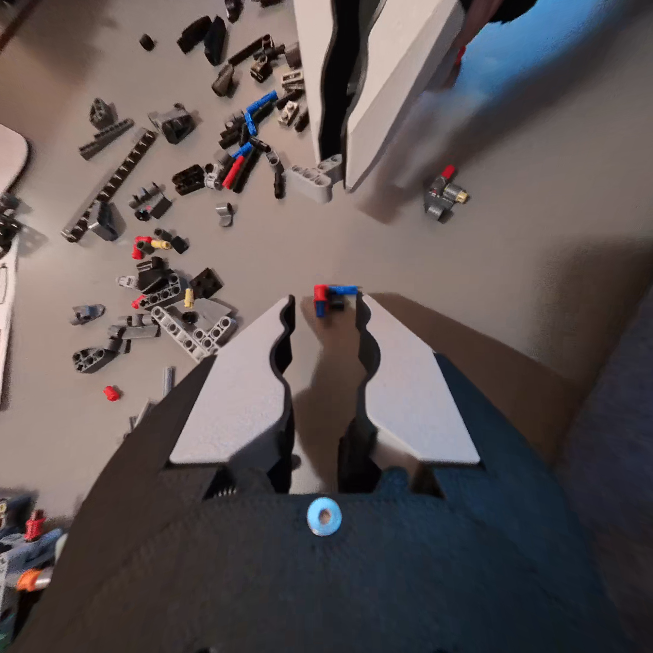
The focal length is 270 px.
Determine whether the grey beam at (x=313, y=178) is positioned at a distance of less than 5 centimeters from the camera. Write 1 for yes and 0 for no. 0
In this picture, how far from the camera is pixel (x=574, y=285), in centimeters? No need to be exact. 13 centimeters.
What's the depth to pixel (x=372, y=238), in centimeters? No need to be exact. 16 centimeters.
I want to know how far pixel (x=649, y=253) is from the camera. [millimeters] 129 millimeters.
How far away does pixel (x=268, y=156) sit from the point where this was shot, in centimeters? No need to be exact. 18 centimeters.
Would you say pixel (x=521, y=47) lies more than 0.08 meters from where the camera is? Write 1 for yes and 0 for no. 1
